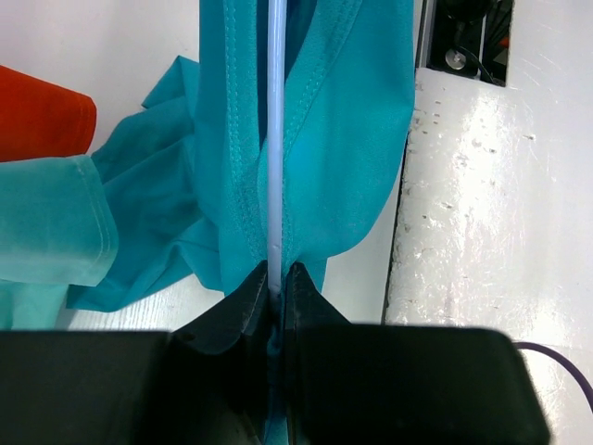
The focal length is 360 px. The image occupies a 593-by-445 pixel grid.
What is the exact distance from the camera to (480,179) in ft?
1.526

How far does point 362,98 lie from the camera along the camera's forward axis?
16.1 cm

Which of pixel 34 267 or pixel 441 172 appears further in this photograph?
pixel 441 172

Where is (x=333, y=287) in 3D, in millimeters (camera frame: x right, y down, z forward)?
(47, 71, 428)

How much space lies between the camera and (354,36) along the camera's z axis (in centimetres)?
15.1

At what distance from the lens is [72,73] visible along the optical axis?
41.5 centimetres

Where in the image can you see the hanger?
(275, 139)

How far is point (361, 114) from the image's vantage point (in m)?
0.163

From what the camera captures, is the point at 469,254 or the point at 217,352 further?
the point at 469,254

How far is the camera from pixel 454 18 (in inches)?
18.77

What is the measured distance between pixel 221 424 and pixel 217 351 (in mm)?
17

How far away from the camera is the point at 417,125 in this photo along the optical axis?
1.517 feet

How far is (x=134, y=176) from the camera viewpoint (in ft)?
1.286

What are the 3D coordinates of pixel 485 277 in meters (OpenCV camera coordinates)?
(0.242, 0.062, 0.452)

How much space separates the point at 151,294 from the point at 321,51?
33.9cm

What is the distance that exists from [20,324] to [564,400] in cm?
63.2

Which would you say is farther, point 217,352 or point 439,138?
point 439,138

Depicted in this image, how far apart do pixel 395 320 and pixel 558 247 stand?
0.795 feet
